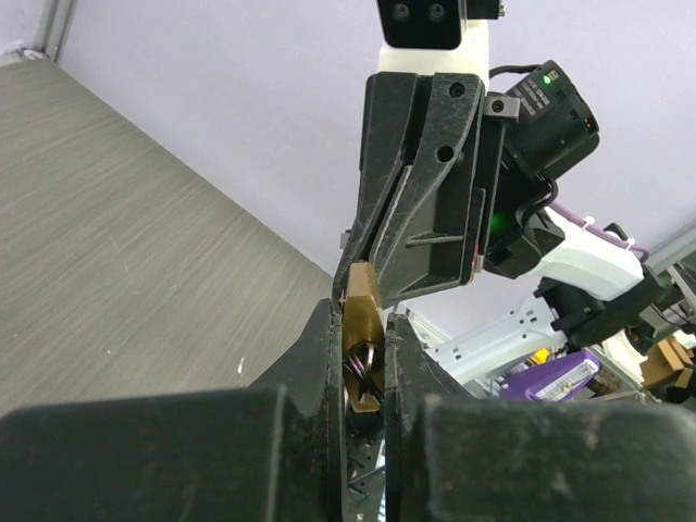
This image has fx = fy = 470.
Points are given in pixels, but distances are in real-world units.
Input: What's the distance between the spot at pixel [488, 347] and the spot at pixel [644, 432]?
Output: 56.7 cm
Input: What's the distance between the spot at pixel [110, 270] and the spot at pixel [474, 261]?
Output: 55.3 cm
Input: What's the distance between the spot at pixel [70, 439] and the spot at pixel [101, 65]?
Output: 97.3 cm
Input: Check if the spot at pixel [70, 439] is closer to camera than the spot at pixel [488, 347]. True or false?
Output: True
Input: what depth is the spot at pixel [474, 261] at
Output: 23.6 cm
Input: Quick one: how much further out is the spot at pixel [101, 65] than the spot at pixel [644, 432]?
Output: 81.3 cm
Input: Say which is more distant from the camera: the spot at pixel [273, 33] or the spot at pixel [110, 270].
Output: The spot at pixel [273, 33]
